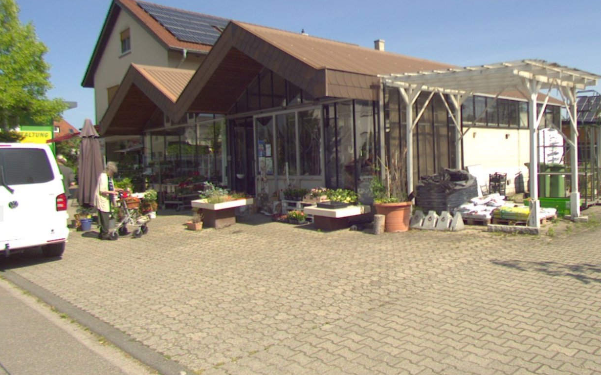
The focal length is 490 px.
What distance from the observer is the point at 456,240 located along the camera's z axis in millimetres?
7984

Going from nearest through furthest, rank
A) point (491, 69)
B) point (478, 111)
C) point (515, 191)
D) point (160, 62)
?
point (491, 69) < point (478, 111) < point (515, 191) < point (160, 62)

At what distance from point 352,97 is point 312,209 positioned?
94.3 inches

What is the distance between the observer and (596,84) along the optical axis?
930 centimetres

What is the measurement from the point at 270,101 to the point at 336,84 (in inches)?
248

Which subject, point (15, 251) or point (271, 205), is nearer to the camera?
point (15, 251)

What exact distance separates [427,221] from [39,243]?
21.4 ft

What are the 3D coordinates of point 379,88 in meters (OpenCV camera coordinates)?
(1.63, -1.97, 9.82)

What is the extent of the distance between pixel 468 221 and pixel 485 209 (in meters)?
0.49

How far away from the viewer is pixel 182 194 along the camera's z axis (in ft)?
52.3

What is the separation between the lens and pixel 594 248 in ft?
22.4

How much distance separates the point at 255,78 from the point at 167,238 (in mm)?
5105

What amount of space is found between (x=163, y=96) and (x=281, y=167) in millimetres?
4139

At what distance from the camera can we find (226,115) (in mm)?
14857

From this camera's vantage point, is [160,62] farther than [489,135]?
Yes

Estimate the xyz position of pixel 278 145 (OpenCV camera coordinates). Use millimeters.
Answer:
(-668, -1284, 15527)

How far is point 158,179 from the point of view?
1755 cm

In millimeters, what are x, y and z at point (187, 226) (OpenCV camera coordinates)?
(-2398, 807, 10950)

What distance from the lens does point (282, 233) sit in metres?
10.1

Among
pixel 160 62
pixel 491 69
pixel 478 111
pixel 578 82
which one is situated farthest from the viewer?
pixel 160 62

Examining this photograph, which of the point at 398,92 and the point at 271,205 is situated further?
the point at 271,205

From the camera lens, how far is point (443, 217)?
909 cm

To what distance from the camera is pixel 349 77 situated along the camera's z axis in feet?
30.5
